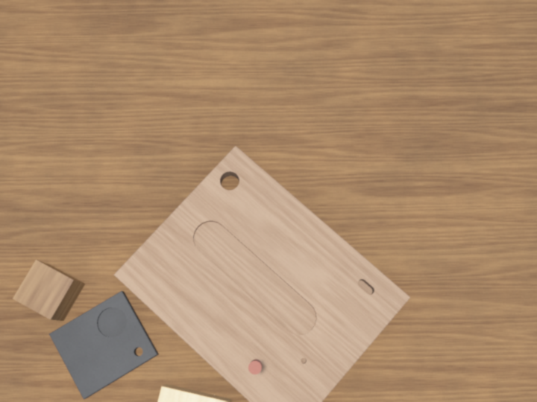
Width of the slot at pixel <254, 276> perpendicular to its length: 3.2 cm
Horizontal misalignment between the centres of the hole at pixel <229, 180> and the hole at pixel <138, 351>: 17.9 cm
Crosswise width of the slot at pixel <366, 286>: 0.8 cm
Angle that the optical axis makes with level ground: 78 degrees
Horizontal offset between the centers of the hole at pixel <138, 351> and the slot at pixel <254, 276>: 12.6 cm
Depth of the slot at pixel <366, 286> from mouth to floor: 1.2 cm
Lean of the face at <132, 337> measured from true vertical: 90 degrees
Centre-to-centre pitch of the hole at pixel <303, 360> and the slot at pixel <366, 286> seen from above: 8.8 cm
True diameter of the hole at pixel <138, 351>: 0.8 cm
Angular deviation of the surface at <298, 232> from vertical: 90 degrees
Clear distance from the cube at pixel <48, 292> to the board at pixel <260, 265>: 3.1 cm
